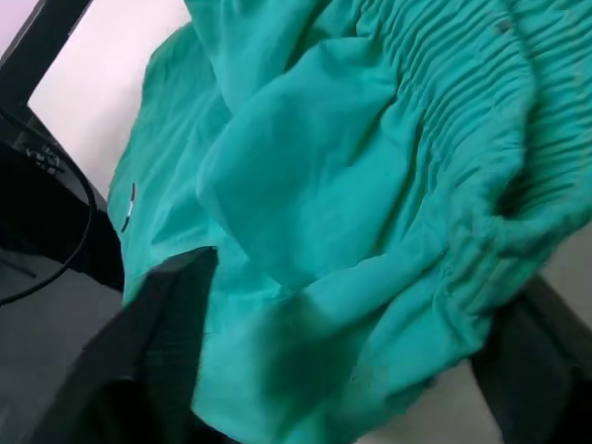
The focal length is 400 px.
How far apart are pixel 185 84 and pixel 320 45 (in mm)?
142

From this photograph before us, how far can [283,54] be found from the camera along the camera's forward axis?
0.461ft

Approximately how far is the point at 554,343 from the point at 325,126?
81 millimetres

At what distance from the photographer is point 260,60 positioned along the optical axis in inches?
5.76

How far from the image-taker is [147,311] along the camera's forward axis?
2.77 inches

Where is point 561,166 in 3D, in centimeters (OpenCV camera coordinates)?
(4.6, -1.0, 6.9)

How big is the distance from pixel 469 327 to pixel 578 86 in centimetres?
4.8

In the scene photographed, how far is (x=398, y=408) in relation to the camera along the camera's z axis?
8.0 cm

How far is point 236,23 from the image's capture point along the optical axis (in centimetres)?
16.3

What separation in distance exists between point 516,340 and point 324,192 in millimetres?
66

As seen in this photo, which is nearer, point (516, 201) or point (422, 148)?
point (516, 201)

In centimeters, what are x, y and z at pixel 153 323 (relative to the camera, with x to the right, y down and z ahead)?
(-2.4, 1.7, 6.7)

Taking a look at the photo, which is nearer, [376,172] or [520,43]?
[520,43]

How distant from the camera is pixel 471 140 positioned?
80 millimetres

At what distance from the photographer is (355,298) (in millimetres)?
86

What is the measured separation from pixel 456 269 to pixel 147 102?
270 mm

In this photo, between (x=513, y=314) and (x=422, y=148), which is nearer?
(x=513, y=314)

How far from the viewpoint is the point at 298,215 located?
121 mm

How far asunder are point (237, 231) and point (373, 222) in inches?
1.61

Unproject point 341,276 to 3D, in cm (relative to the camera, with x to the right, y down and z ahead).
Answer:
(1.1, 1.3, 9.3)

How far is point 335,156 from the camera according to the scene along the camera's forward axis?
120 mm
